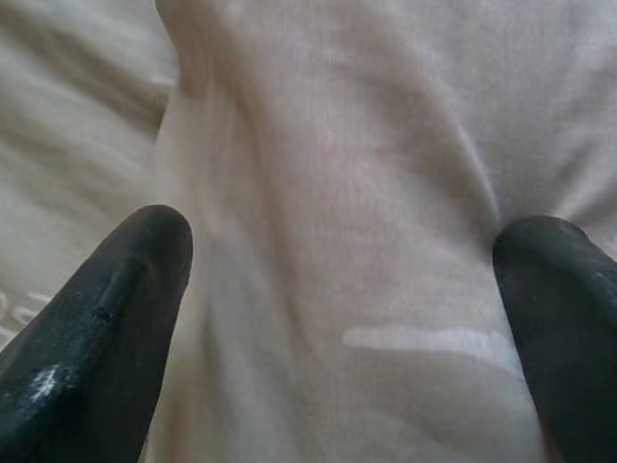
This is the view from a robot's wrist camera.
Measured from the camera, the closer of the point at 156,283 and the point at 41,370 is the point at 41,370.
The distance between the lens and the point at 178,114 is 16.0 cm.
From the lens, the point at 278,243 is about 9.6 cm away.
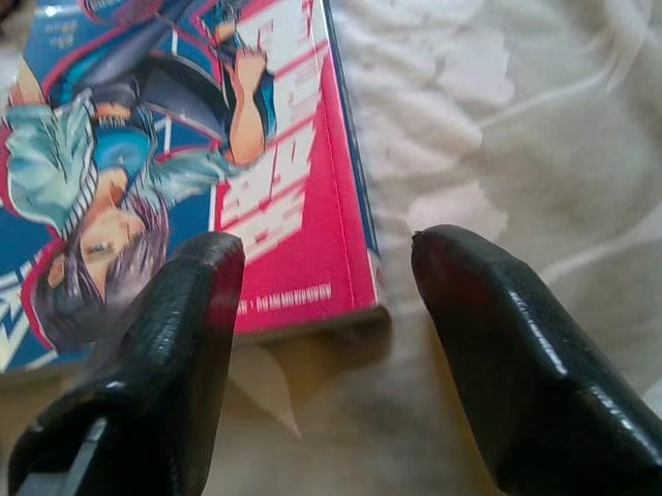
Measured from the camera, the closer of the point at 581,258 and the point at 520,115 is the point at 581,258.
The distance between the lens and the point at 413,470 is 10.0 cm.
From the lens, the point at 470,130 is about 13.4 cm away.
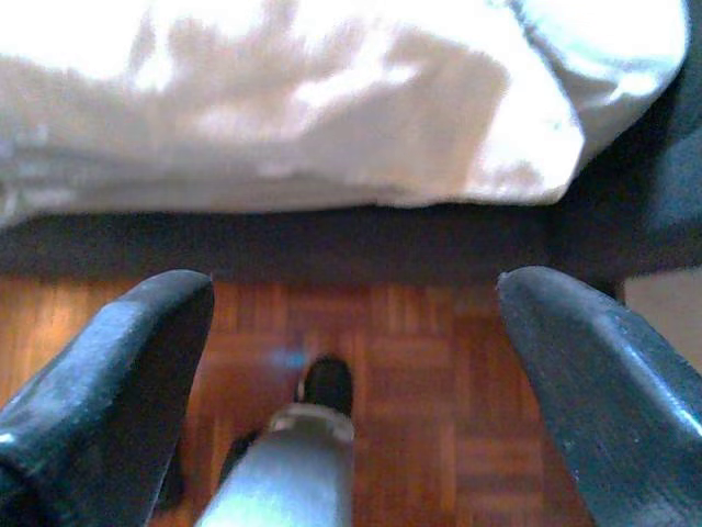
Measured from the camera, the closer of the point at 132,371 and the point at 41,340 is the point at 132,371.
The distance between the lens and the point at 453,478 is 65.4 cm.
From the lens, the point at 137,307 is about 7.1 cm away.
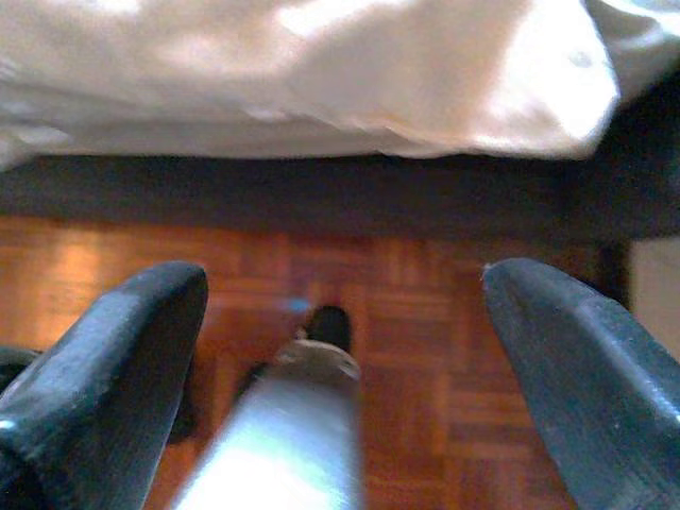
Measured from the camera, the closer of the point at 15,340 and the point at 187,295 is the point at 187,295.
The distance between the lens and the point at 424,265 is 65.2 cm.
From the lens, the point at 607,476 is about 6.4 cm away.
